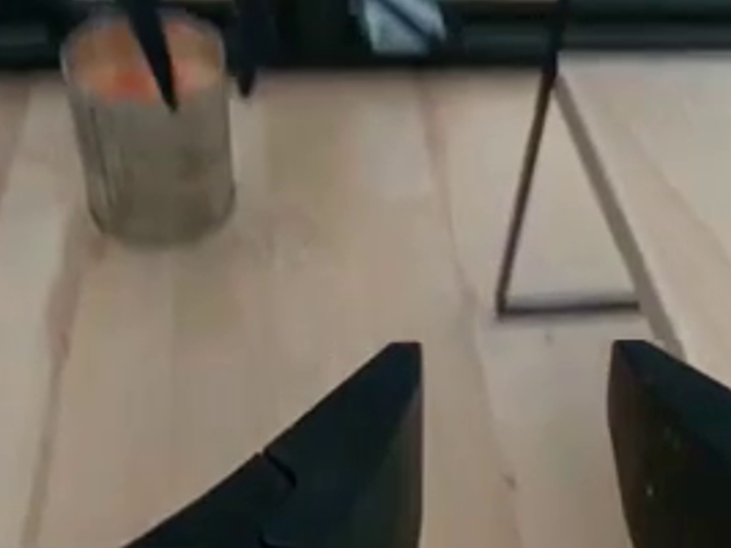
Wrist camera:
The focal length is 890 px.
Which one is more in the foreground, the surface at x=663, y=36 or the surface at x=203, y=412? Weighing the surface at x=663, y=36 against the surface at x=203, y=412 for camera distance, the nearer is the surface at x=203, y=412.
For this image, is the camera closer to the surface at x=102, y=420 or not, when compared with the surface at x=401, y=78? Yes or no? yes
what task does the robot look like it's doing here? It's hard to pin down, but a gripper is open above a wooden surface with nothing between its near fingers.
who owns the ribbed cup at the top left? The photo can't show who owns it, so I can't tell.
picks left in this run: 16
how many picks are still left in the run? There are 16 picks left in this run.
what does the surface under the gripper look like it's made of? Light-coloured wood
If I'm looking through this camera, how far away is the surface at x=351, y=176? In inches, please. The surface at x=351, y=176 appears at a camera distance of 20 inches.
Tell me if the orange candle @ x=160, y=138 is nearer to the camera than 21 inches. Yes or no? yes
